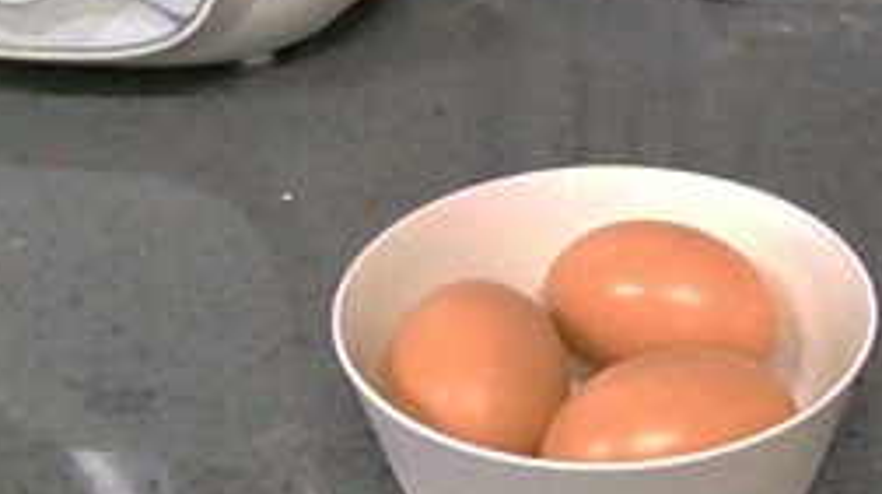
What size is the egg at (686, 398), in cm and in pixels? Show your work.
True span: about 4.9 cm
Edges: (549, 422), (780, 383)
Apparent span = sqrt((780 - 549)^2 + (422 - 383)^2) = 234 px
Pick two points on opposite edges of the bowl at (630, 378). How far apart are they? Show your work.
True span: about 11.0 cm
Edges: (348, 378), (855, 378)
Apparent span = 855 - 348 = 507 px
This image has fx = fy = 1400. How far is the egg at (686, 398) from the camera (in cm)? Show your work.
Depth = focal length * true span / apparent span = 1400 * 4.9 / 234 = 29.3 cm
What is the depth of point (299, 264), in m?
0.41
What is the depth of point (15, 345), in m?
0.38
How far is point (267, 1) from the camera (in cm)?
49.8
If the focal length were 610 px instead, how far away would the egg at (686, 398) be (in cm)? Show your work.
Depth = focal length * true span / apparent span = 610 * 4.9 / 234 = 12.8 cm
